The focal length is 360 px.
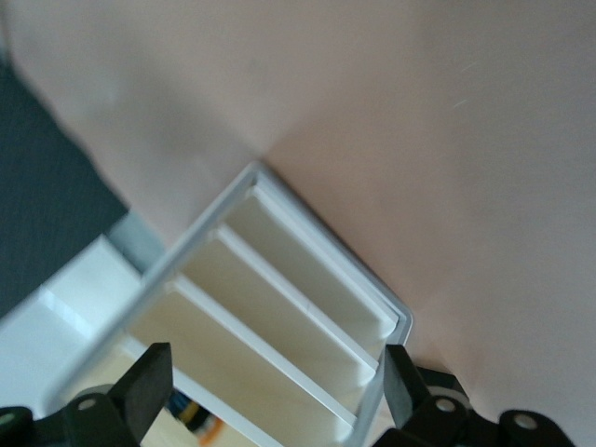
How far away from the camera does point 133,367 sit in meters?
0.129

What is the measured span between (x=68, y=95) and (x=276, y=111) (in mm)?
389

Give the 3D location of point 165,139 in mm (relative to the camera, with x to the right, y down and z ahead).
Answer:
(-182, -119, 483)

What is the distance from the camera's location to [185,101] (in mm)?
404

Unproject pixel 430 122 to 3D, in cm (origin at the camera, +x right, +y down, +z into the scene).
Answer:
(9.7, -7.9, 27.0)

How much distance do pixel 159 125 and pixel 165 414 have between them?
0.342 m

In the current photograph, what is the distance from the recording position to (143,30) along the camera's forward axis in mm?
361

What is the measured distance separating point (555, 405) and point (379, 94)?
44.0 centimetres

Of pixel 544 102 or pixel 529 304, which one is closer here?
pixel 544 102

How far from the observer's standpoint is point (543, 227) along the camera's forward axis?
282 mm

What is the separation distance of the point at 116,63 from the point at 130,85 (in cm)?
2.6

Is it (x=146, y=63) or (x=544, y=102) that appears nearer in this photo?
(x=544, y=102)

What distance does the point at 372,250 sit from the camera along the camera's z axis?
0.417 m

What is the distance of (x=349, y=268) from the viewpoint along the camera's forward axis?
17.33 inches

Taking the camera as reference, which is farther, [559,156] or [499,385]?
[499,385]

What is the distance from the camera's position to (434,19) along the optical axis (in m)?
0.221

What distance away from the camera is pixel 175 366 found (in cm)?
32.1
